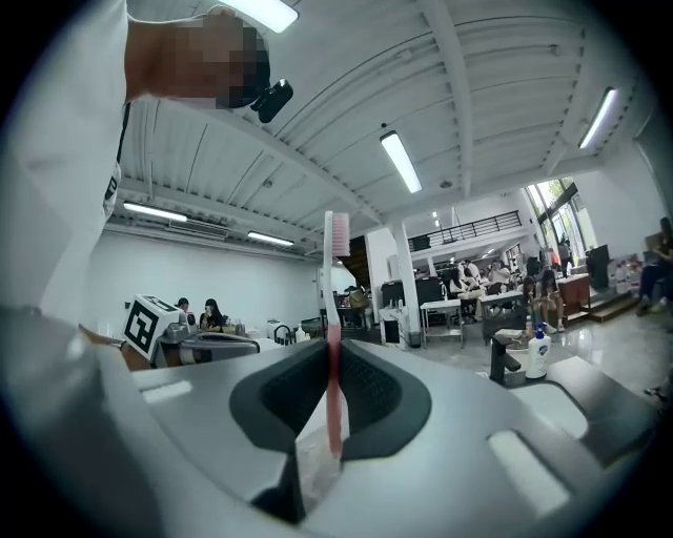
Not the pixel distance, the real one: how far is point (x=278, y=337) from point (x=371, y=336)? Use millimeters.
2175 mm
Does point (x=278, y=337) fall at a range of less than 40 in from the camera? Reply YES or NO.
NO
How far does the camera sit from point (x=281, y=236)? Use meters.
4.150 m
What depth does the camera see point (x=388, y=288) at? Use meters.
3.576 m
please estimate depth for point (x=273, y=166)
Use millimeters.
1908 mm
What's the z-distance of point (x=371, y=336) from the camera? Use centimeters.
337.5 cm
